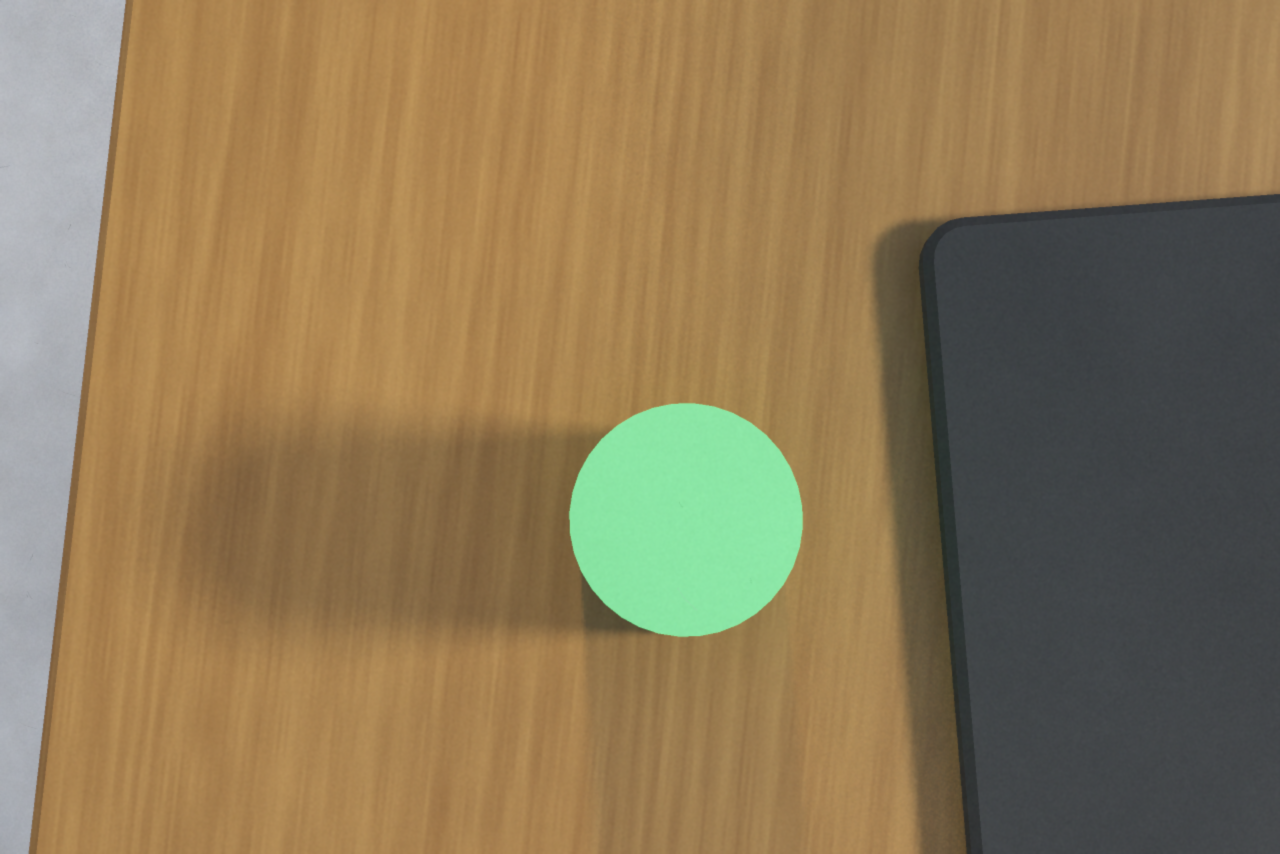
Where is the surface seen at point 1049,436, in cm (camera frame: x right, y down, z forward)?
(8.0, 0.2, 53.5)

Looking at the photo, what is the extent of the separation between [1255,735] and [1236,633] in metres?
0.020

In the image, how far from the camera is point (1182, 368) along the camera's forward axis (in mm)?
536

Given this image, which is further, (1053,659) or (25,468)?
(25,468)

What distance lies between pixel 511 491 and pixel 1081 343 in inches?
4.59

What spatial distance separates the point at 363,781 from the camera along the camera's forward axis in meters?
0.542

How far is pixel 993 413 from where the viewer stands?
1.755 feet

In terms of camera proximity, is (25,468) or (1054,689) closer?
(1054,689)

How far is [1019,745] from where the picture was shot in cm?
53.1

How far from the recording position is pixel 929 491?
54.6cm

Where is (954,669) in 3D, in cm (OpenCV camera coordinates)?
(6.2, 4.8, 53.7)

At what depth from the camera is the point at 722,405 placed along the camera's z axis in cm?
54.7

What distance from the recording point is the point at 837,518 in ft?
1.790

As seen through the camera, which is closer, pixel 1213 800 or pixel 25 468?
pixel 1213 800

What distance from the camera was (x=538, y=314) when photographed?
0.548 meters

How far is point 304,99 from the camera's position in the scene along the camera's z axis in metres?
0.551

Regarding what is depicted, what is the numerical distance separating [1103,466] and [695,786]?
0.102 meters

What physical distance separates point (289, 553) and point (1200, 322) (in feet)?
0.610

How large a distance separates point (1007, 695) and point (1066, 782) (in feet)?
0.067

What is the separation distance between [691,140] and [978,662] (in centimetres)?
11.9

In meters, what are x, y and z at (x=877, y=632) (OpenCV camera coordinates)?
(0.047, 0.041, 0.544)
